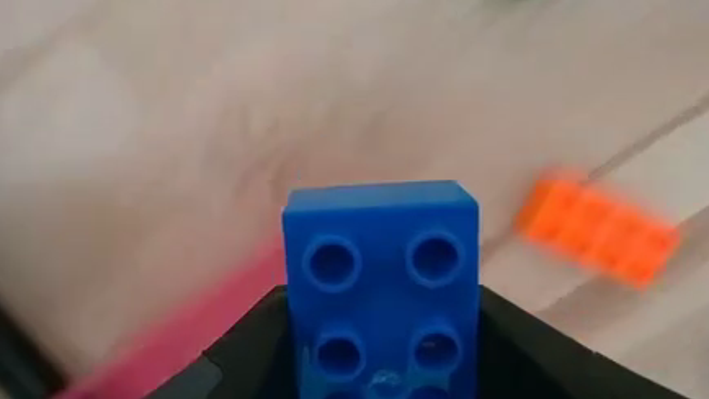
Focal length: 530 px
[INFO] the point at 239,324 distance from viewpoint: 8cm
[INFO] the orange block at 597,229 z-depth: 25cm
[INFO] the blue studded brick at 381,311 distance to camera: 8cm
